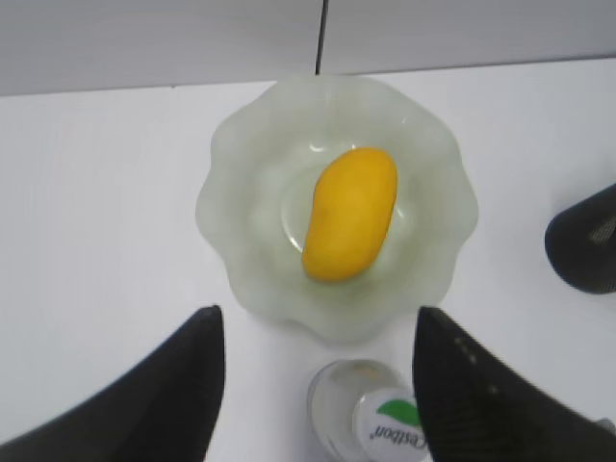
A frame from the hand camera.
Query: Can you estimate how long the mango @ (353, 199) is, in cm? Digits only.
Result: 11.2
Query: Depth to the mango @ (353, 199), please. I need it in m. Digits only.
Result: 0.354
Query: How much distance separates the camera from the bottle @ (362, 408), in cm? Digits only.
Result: 20.8
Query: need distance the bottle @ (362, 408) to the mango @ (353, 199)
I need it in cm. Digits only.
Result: 17.5
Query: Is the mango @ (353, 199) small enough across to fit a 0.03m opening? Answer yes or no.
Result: no
